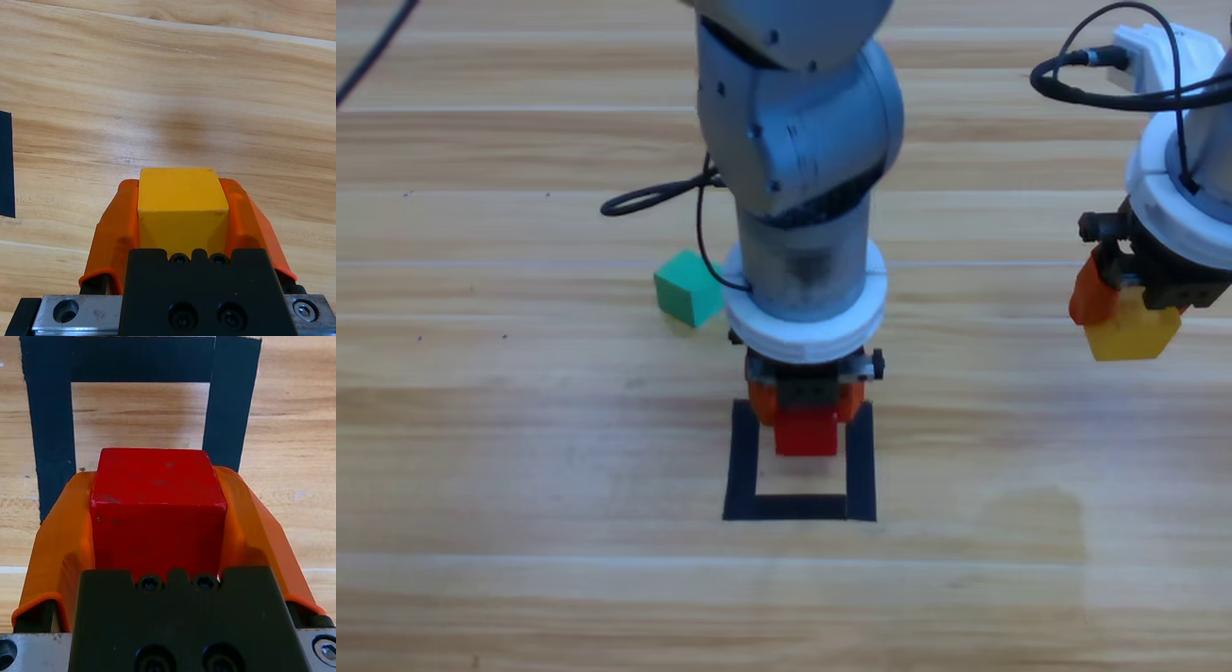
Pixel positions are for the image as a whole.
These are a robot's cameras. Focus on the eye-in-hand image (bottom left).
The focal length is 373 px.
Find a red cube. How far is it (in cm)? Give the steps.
Position in the image: (158, 509)
Edges: (92, 514), (225, 514)
Size in pixels = 225 - 92 = 133 px
True size ~ 4.0 cm
Distance = focal length * true size / size in pixels = 373 * 4.0 / 133 = 11.2 cm
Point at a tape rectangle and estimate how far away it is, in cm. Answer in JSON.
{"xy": [56, 422], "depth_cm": 17.5}
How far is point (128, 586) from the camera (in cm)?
7.7
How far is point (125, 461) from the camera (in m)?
0.129
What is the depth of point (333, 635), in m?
0.075
